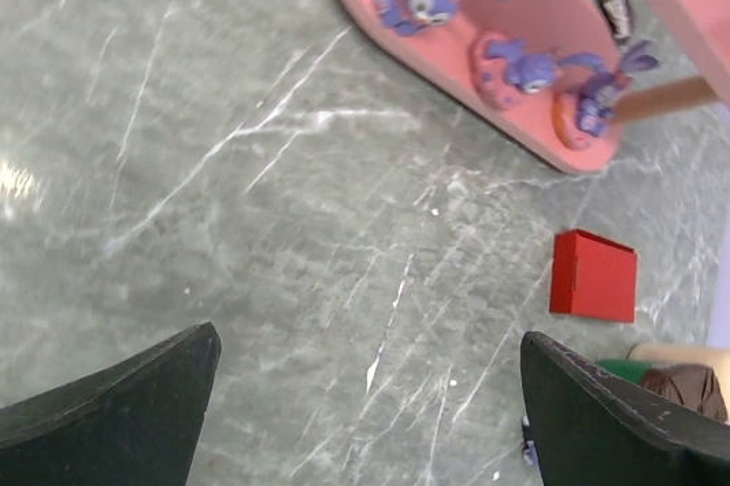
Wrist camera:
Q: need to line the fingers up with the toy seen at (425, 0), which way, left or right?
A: Going by the photo, right.
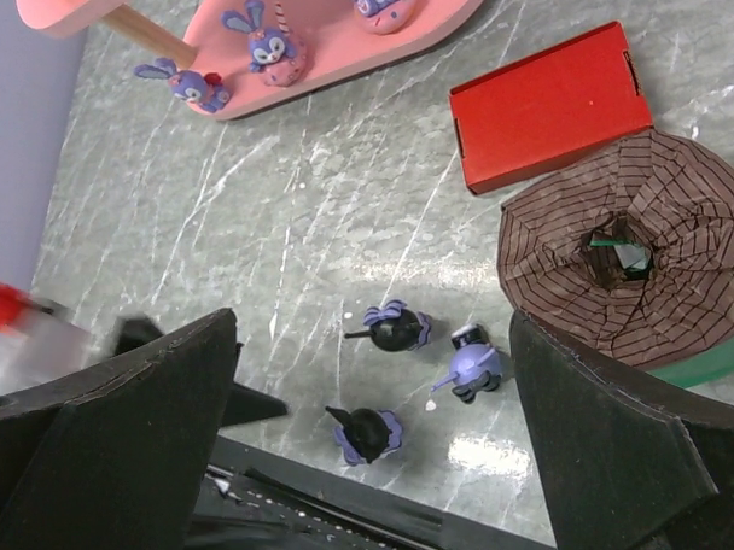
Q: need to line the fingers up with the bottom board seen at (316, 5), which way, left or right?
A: Going by the photo, left.
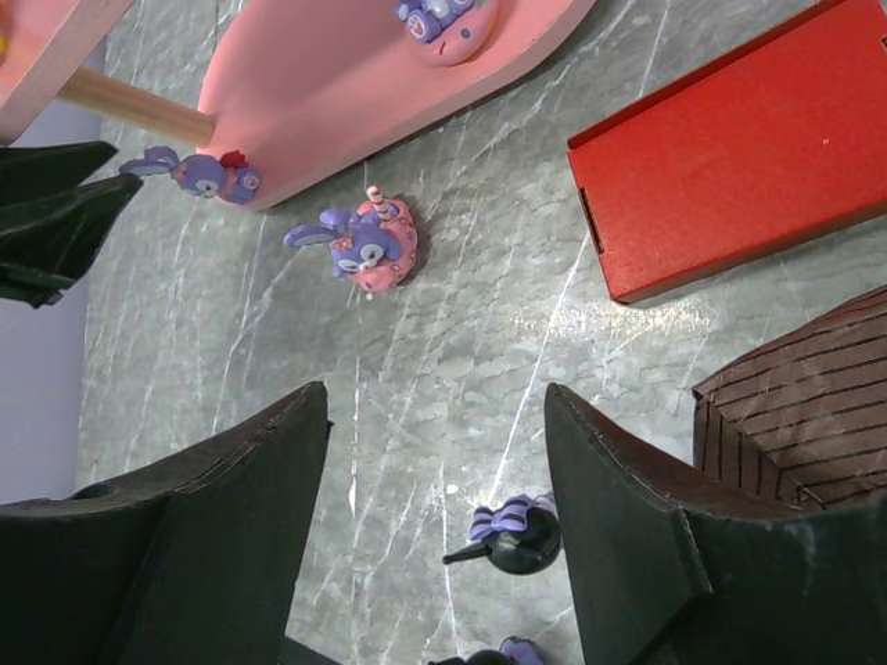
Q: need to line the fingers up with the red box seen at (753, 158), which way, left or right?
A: Going by the photo, right.
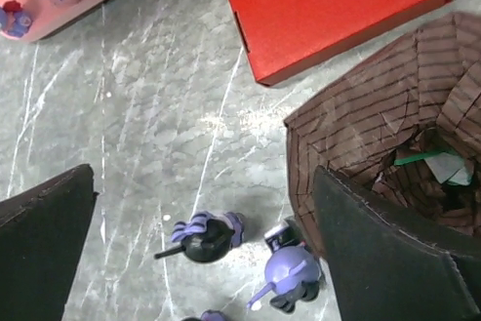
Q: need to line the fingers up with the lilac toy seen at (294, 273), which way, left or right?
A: Going by the photo, right.
